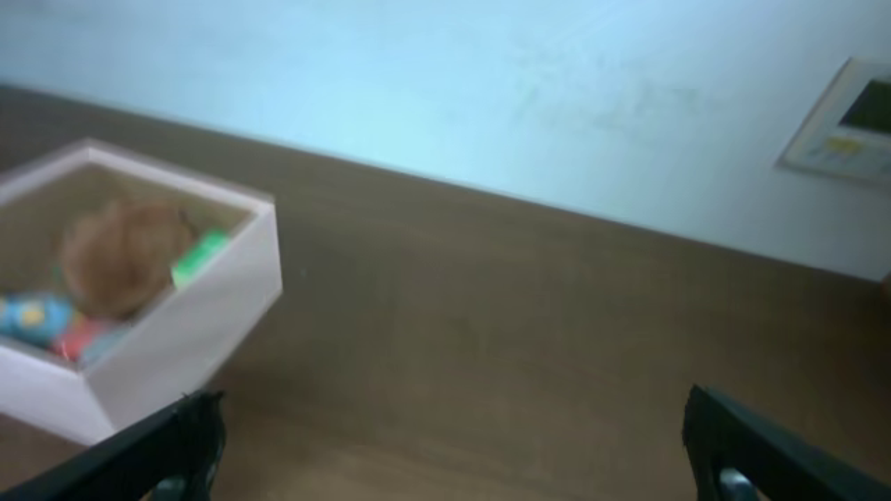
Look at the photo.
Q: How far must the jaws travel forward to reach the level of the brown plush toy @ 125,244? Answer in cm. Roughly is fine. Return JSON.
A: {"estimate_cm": 24}
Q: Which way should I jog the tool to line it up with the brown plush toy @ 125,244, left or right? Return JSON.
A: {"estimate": "left"}
